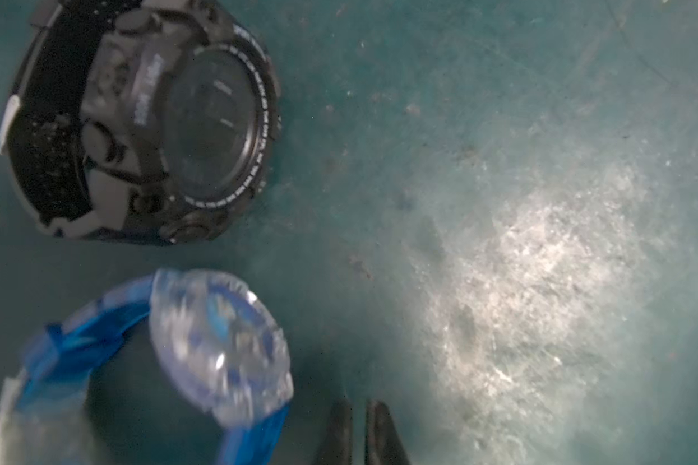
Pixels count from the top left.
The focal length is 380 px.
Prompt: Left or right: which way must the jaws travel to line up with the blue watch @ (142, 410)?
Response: left

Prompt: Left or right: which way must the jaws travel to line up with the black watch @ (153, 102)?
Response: left

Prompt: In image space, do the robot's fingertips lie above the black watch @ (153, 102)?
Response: no

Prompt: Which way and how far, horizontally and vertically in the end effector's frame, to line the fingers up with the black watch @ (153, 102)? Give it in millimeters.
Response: left: 40, up: 73

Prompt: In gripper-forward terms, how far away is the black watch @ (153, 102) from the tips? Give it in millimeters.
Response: 13

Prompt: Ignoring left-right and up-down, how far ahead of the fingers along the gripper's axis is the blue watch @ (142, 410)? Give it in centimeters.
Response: 1.4

